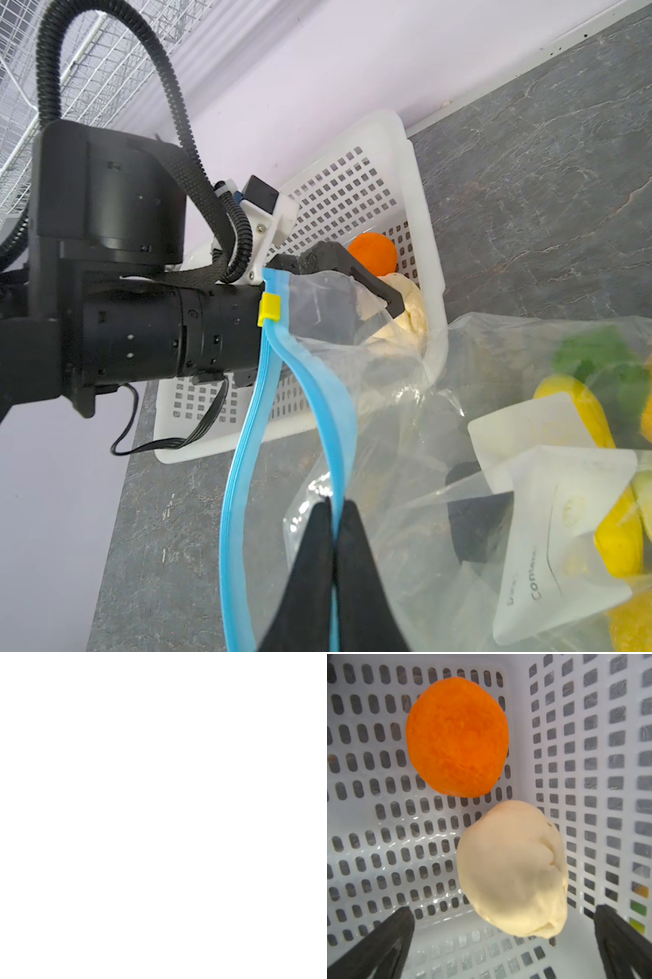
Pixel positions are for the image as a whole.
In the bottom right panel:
Q: How far does the camera sit from the basket @ 603,766?
A: 3.5 in
Q: How distant is point 501,879 from the basket @ 603,766?
A: 2.9 in
Q: Give the depth of point 648,850 relative to the camera.
A: 3.1 in
Q: which is deeper point 362,778 or point 424,739
A: point 362,778
Q: Please tell me the depth of point 501,879 as seen from the camera.
A: 3.4 in
